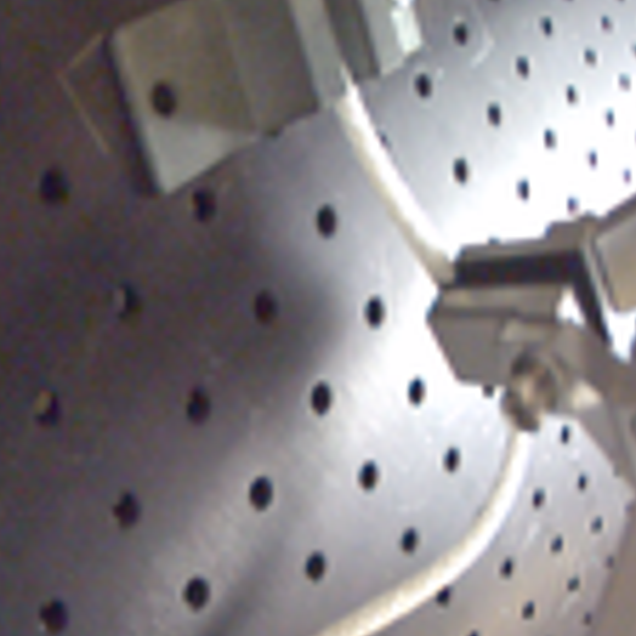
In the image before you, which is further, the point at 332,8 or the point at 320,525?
the point at 320,525

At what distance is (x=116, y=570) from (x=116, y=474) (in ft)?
0.05

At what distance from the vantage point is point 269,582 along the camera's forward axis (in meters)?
0.15

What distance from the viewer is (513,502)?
207 mm

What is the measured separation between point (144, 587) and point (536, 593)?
6.38 inches

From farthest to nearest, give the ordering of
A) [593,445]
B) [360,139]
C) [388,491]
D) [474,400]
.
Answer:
[593,445]
[474,400]
[388,491]
[360,139]

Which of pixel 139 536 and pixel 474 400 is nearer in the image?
pixel 139 536

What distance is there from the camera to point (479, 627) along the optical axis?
0.651 feet

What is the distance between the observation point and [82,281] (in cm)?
11.7

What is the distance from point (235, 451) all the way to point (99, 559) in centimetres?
3.7

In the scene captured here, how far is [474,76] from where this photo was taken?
185 millimetres

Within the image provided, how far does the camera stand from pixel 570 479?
0.23 metres

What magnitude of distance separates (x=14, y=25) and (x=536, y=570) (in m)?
0.22

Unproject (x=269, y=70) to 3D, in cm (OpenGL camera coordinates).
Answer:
(-1.0, 4.0, -12.4)

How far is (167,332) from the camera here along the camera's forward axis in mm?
128

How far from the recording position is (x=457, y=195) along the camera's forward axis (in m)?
0.18

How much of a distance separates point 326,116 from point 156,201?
1.95 inches

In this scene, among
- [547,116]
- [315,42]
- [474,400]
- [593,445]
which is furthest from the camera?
[593,445]

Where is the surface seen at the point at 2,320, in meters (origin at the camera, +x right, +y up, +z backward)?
(-0.062, -0.001, -0.107)

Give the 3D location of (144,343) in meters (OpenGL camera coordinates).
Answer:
(-0.037, -0.004, -0.125)

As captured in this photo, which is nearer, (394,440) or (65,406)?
(65,406)

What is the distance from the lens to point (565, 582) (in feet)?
0.76

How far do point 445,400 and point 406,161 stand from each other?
0.06 metres
